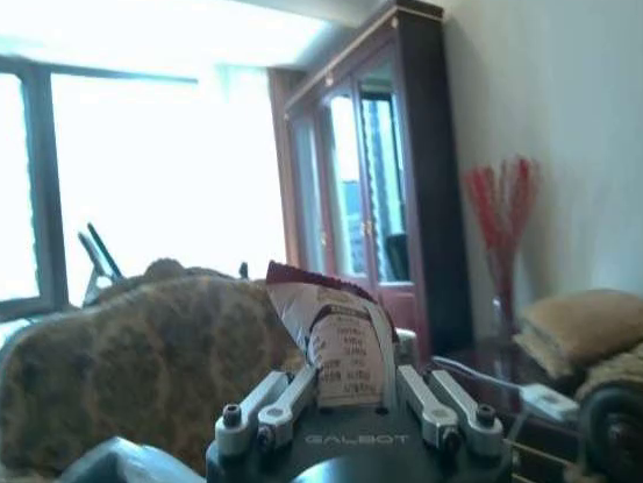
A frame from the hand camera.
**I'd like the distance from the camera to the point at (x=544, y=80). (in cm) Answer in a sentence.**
Looking through the camera, the point at (x=544, y=80) is about 194.8 cm away.

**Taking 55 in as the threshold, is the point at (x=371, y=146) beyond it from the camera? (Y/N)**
Y

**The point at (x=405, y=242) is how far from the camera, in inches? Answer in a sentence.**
The point at (x=405, y=242) is at a depth of 93.1 in.

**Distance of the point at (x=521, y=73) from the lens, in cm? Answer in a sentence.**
Looking through the camera, the point at (x=521, y=73) is about 204.5 cm away.

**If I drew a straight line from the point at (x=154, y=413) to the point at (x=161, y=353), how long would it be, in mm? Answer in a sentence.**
Taking depth into account, the point at (x=154, y=413) and the point at (x=161, y=353) are 141 mm apart.

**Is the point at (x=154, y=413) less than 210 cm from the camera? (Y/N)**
Y

